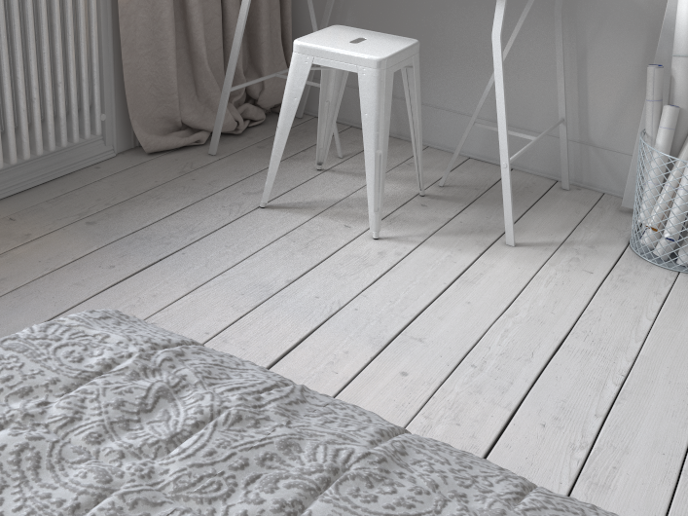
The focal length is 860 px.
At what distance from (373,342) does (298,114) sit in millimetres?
1657

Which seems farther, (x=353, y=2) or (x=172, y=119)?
(x=353, y=2)

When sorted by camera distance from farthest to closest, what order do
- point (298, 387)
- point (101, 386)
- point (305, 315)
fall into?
point (305, 315), point (298, 387), point (101, 386)

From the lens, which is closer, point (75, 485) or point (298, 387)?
point (75, 485)

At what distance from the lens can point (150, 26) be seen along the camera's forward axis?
2.85 meters

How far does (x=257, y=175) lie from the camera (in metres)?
2.94

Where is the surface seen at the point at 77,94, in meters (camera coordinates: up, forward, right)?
(0.51, 2.68, -0.83)

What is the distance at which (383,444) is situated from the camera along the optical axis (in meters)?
0.84

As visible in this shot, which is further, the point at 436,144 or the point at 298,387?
the point at 436,144

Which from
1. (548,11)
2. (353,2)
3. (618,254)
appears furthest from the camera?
(353,2)

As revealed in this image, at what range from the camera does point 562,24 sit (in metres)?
2.90

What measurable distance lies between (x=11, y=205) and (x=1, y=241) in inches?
9.5

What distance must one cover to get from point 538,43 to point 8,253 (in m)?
1.85

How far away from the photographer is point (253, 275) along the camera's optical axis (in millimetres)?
2321

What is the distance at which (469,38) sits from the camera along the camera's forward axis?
3093 millimetres

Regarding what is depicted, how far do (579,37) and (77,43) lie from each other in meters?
1.64

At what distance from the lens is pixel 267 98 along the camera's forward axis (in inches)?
132

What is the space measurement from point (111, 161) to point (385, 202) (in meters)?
0.95

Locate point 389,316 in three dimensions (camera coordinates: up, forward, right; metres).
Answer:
(-0.15, 2.18, 0.12)

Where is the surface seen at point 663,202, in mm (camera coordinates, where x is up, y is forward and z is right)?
(166, 2534, 949)

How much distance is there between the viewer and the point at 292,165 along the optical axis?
9.98 feet

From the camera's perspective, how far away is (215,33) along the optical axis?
3.05 meters

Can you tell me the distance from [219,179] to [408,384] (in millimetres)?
1226
